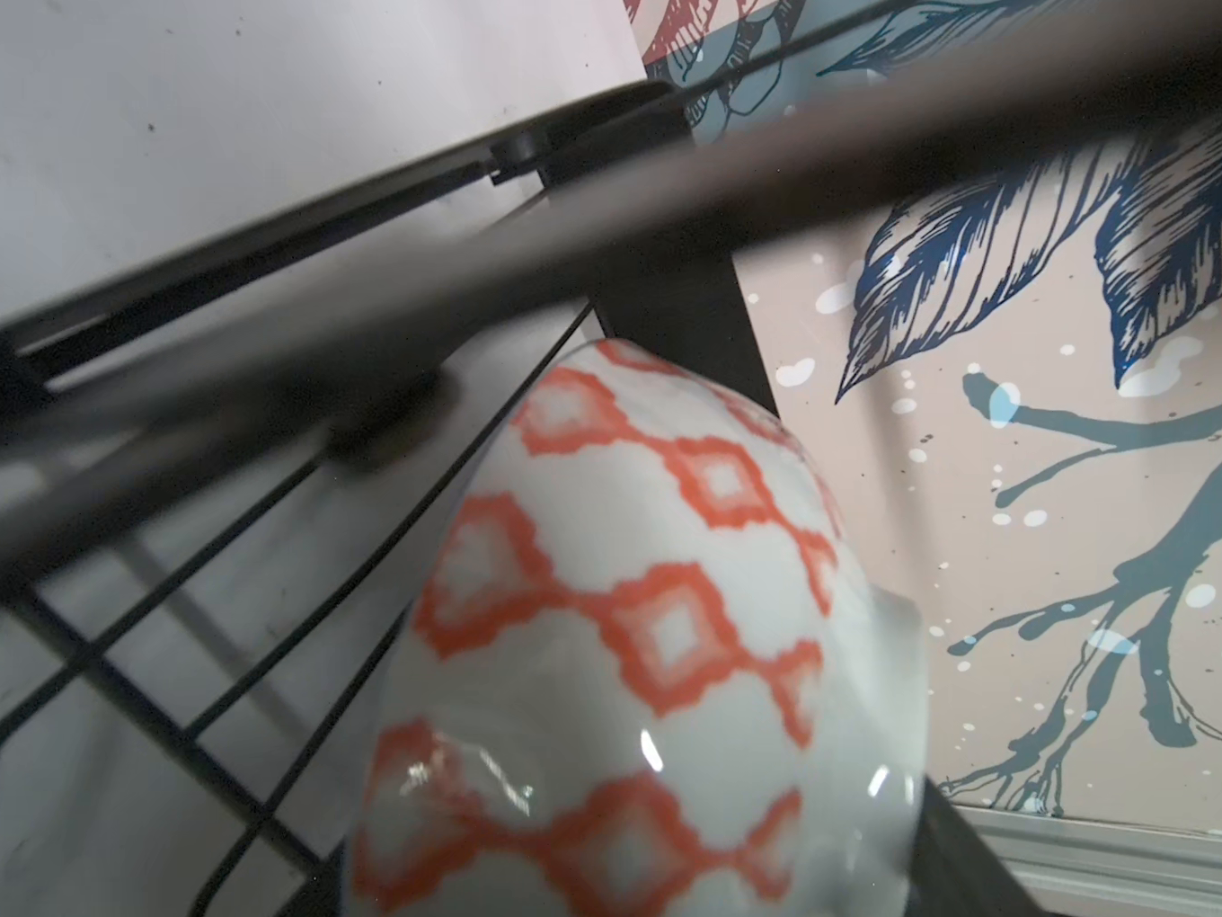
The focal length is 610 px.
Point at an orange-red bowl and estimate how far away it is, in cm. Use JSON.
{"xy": [624, 645], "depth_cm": 6.3}
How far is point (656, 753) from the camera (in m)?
0.062
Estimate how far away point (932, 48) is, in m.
0.314
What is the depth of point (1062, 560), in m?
0.431
